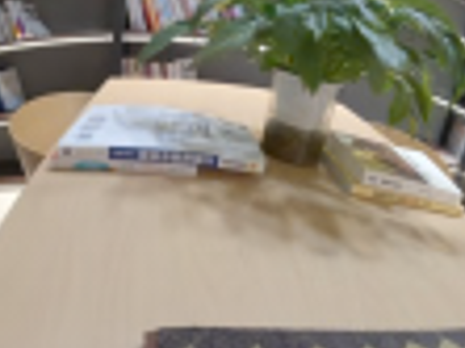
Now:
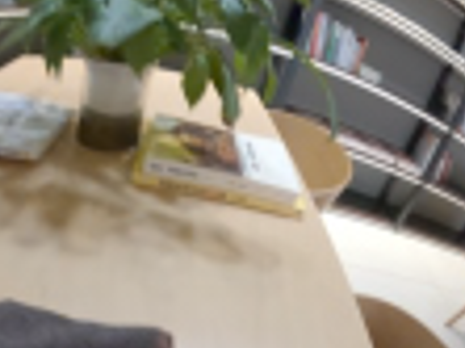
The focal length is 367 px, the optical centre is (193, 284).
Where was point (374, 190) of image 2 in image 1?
hidden
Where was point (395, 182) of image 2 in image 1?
hidden
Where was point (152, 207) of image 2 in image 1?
[382, 215]
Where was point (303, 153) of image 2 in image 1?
hidden
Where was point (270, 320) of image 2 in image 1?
out of view
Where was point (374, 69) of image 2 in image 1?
hidden
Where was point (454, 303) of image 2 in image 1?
out of view
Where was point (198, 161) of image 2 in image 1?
[397, 172]
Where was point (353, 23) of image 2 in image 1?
hidden
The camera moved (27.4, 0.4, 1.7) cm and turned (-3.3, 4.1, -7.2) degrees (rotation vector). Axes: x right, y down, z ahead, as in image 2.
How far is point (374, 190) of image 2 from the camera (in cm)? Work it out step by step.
Same point in image 1: hidden, so can't triangulate
Depth by eye ≈ 231.9 cm
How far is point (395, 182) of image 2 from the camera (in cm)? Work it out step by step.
Same point in image 1: hidden, so can't triangulate
Depth by eye ≈ 221.0 cm
